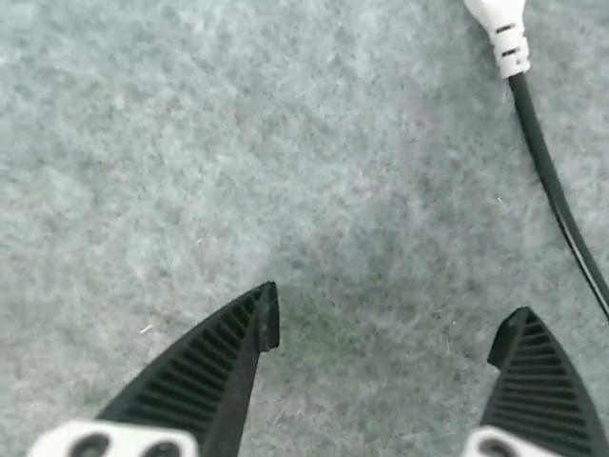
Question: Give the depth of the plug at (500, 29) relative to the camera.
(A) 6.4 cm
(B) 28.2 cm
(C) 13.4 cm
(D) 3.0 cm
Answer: C

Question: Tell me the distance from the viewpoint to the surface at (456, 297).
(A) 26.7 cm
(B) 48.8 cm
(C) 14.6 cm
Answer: C

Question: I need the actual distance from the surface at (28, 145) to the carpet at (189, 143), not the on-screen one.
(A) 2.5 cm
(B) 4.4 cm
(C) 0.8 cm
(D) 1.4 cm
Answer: B

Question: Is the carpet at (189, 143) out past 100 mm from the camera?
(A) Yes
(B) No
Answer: A

